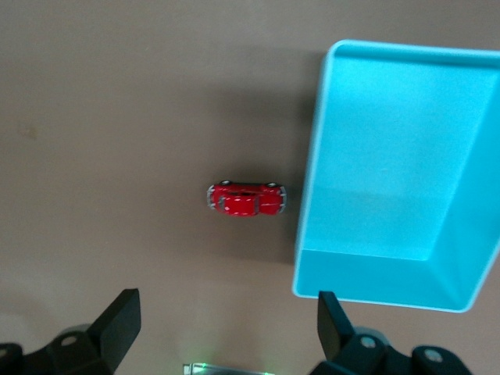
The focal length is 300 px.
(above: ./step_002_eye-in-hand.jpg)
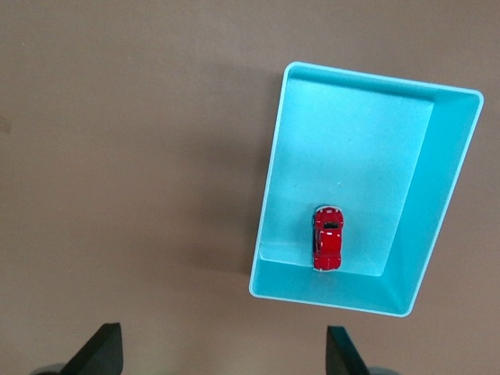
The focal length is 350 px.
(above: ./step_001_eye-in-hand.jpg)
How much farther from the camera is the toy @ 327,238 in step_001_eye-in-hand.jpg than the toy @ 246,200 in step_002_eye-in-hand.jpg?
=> 117 millimeters
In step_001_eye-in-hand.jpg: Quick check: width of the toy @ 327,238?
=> roughly 43 millimeters
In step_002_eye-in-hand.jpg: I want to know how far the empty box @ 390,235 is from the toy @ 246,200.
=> roughly 233 millimeters
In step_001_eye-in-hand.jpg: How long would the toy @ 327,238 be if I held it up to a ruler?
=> roughly 105 millimeters
